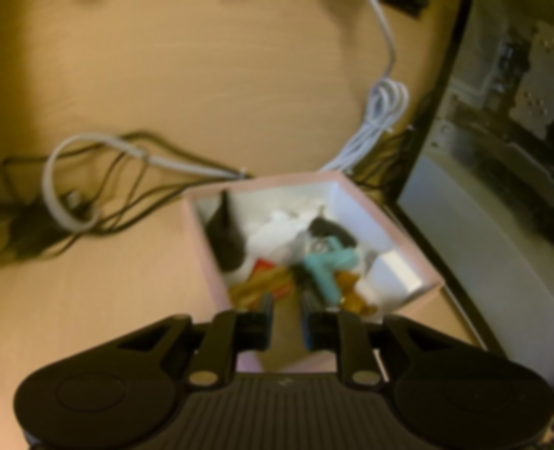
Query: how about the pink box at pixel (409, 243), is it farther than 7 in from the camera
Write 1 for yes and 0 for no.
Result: 1
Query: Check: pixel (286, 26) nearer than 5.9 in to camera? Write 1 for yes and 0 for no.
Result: 0
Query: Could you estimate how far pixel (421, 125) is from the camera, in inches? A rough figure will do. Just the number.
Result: 12
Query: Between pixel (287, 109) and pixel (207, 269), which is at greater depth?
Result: pixel (287, 109)
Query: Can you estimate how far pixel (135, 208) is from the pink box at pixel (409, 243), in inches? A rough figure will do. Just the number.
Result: 13
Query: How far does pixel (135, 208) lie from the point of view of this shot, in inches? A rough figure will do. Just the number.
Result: 13
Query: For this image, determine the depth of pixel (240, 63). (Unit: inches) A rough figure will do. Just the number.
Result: 11
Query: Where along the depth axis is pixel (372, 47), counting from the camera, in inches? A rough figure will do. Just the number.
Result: 12
